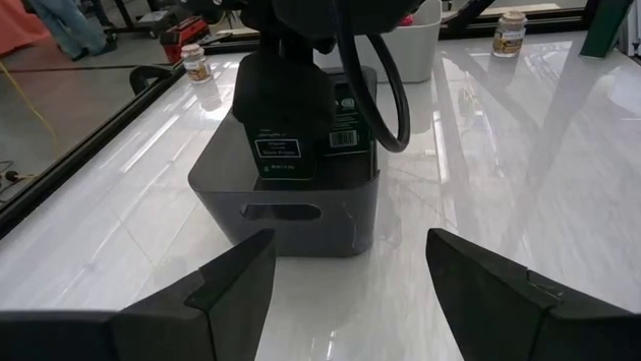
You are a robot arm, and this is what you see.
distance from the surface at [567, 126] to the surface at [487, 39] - 286 millimeters
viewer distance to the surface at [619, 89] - 408 millimeters
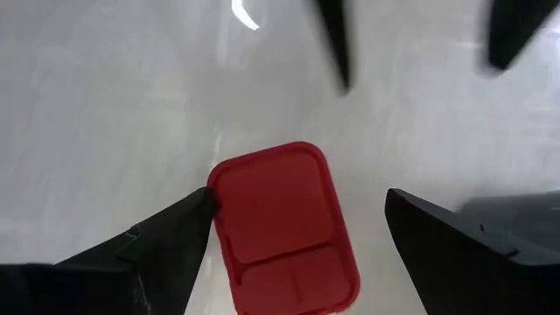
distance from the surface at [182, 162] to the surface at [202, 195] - 91 millimeters
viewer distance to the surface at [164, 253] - 69 millimeters
